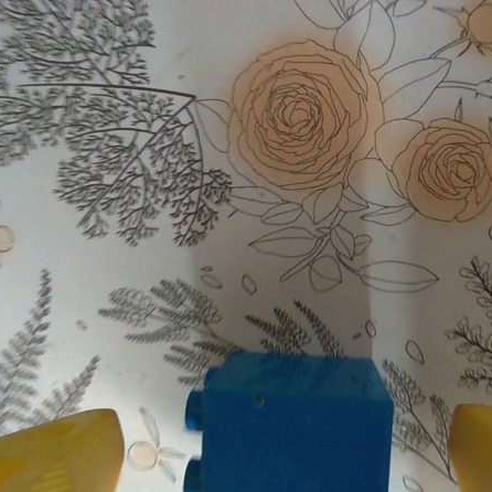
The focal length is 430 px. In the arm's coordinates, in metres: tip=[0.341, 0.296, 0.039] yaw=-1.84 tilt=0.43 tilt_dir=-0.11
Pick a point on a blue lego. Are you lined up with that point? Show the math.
Blue lego: pixel (290, 441)
Where the gripper would land: (286, 428)
Offset right in the image: about 0.002 m
Offset up in the image: about 0.001 m
Image right, in the arm's axes = (cos(yaw), sin(yaw)) = (cos(-1.84), sin(-1.84)) = (-0.266, -0.964)
Image up, in the arm's axes = (-sin(yaw), cos(yaw)) = (0.964, -0.266)
Move = offset right * image right + offset up * image up = 0.002 * (-0.266, -0.964) + 0.001 * (0.964, -0.266) = (0.000, -0.002) m
Target = tip + move = (0.341, 0.296) + (0.000, -0.002) = (0.341, 0.294) m
Length of the move = sqrt(0.000^2 + (-0.002)^2) = 0.002 m
Lined up (within 0.02 m)? 0.002 < 0.02, so yes
